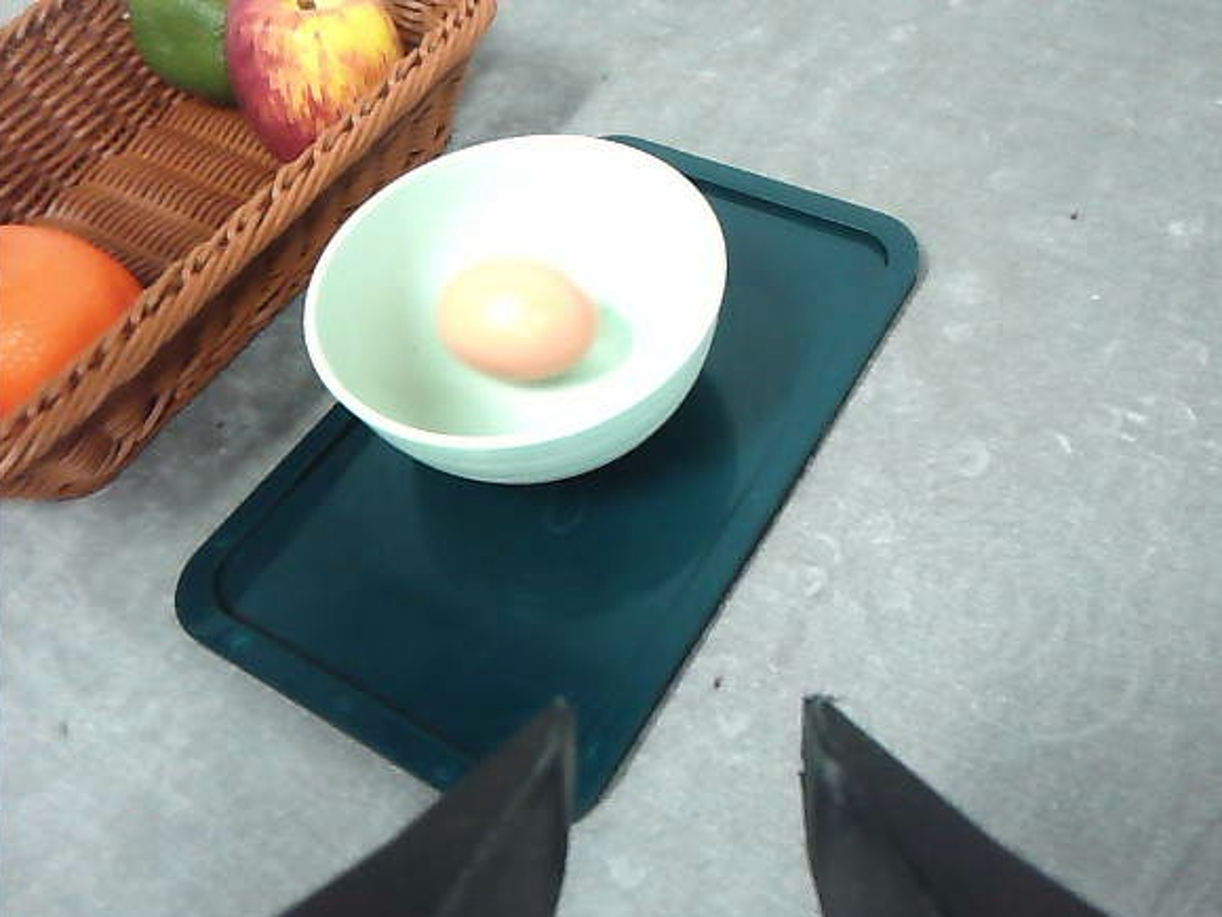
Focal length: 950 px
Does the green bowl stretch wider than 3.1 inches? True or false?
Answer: true
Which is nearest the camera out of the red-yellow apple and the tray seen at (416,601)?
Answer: tray
